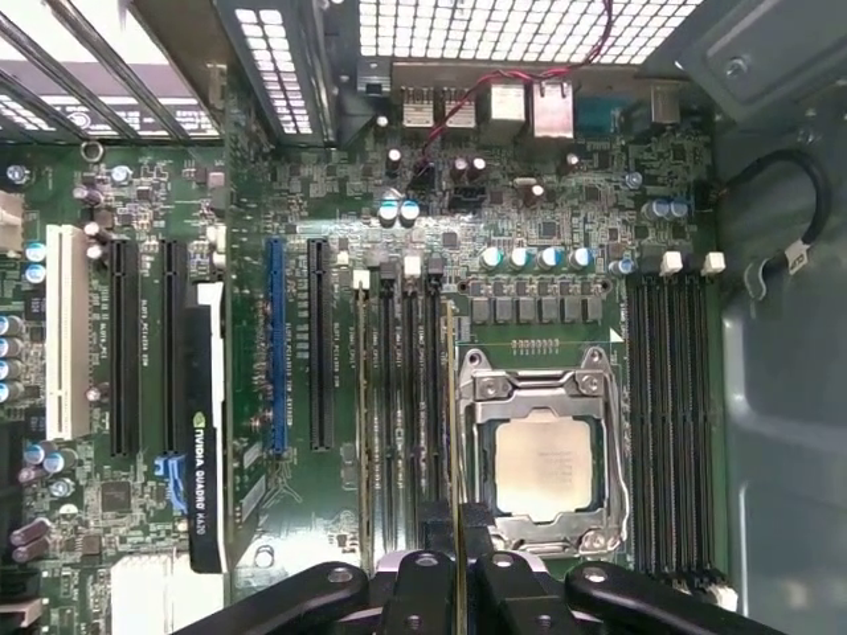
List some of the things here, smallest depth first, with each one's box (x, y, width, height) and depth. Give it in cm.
red wire: [422, 0, 192, 157]; 18.6 cm
black cable: [725, 148, 109, 128]; 18.9 cm
white PCI slot: [45, 225, 46, 214]; 20.6 cm
blue capacitor: [24, 263, 22, 21]; 21.0 cm
blue capacitor: [24, 242, 24, 21]; 21.1 cm
black PCIe slot: [107, 238, 35, 218]; 21.2 cm
black PCIe slot: [160, 239, 28, 215]; 21.4 cm
blue PCIe slot: [266, 238, 21, 217]; 21.9 cm
black PCIe slot: [307, 238, 28, 213]; 22.5 cm
black PCIe slot: [379, 263, 19, 287]; 22.9 cm
green motherboard: [0, 98, 716, 537]; 22.9 cm
black PCIe slot: [401, 282, 21, 248]; 23.0 cm
black PCIe slot: [424, 274, 21, 226]; 23.1 cm
blue capacitor: [609, 257, 26, 18]; 23.5 cm
blue capacitor: [642, 198, 29, 23]; 23.8 cm
blue capacitor: [670, 200, 20, 21]; 23.8 cm

